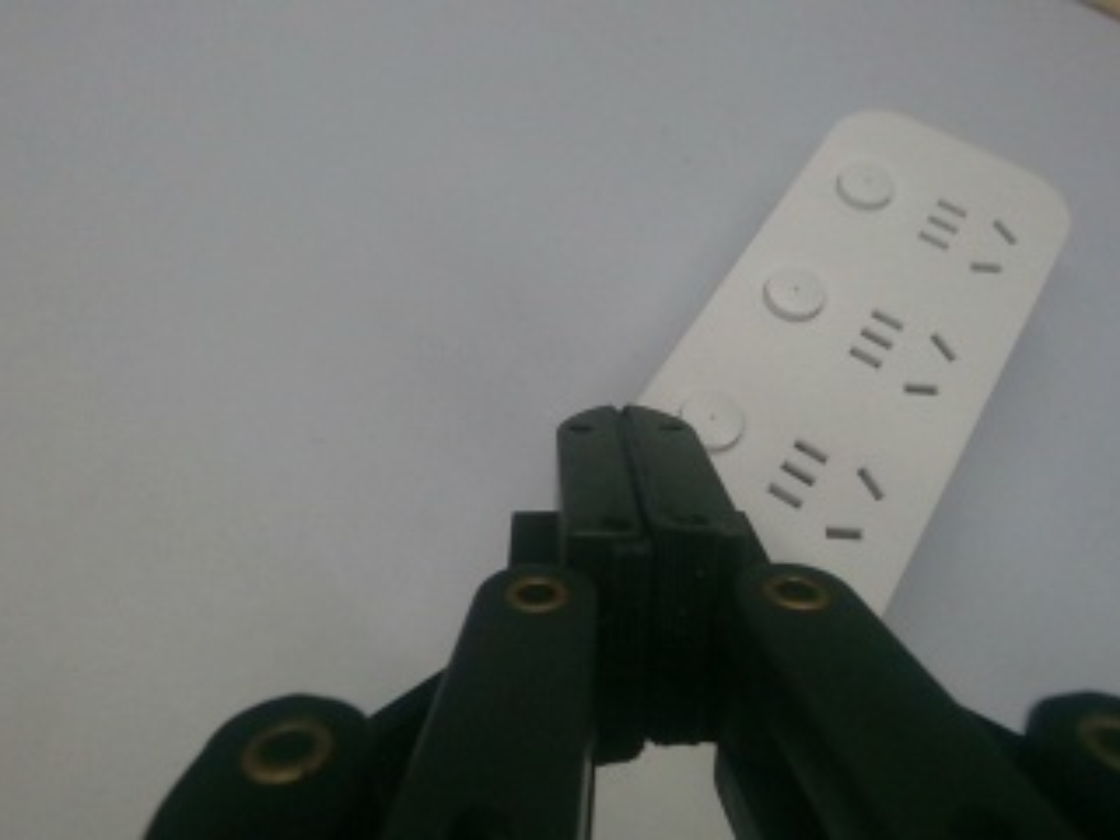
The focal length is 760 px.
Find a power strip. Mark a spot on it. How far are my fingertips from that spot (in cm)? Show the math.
Where the fingertips would meet: at (594, 463), depth ~ 11.2 cm
Power strip: at (831, 369), depth ~ 17.8 cm
Forward = object depth - fingertip depth = 17.8 - 11.2 = 6.6 cm
Right of the fingertips ~ 6.1 cm
Down from the fingertips ~ -1.8 cm
Total distance = sqrt(forward**2 + right**2 + down**2) = sqrt(6.6**2 + 6.1**2 + (-1.8)**2) = 9.2 cm
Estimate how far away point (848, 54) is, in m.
0.274
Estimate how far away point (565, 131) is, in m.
0.257
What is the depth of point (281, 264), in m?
0.232
